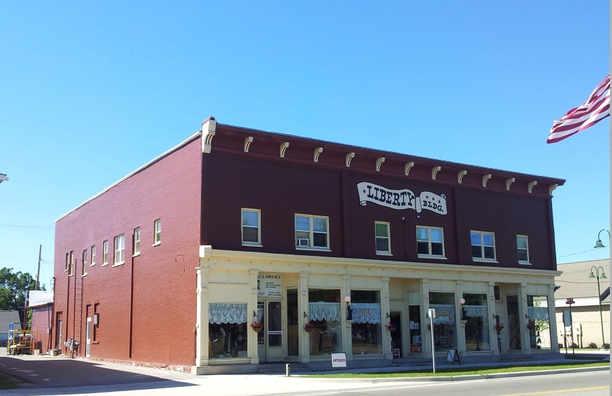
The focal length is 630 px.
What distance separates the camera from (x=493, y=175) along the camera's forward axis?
3531 cm

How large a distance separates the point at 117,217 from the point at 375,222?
47.1 feet

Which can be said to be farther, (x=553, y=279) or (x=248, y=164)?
(x=553, y=279)

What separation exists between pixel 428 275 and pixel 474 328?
4189 millimetres

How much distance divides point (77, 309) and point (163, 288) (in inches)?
562

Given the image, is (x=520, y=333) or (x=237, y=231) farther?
(x=520, y=333)

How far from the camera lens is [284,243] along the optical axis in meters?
28.1

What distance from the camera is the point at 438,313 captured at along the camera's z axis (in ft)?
105

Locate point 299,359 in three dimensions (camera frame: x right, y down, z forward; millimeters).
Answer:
(-286, 6963, 27234)

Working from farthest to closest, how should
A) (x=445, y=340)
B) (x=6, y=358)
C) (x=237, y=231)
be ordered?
(x=6, y=358)
(x=445, y=340)
(x=237, y=231)

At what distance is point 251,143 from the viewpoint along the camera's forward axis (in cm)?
2767

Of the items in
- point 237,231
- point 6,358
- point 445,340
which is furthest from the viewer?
point 6,358

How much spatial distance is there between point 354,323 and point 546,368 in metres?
8.45

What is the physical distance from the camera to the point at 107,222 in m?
36.3

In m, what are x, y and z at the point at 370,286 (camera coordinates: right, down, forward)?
(3.07, 4.24, 30.08)

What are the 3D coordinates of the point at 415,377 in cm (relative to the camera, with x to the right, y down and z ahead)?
(386, 635, 2233)

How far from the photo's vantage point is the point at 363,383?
70.6 ft

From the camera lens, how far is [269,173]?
1110 inches

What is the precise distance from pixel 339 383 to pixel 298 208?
375 inches

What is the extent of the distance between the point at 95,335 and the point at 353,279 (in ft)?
54.3

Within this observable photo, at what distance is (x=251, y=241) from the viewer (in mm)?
27359

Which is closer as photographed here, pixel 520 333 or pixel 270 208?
pixel 270 208

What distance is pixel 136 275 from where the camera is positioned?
3180 cm
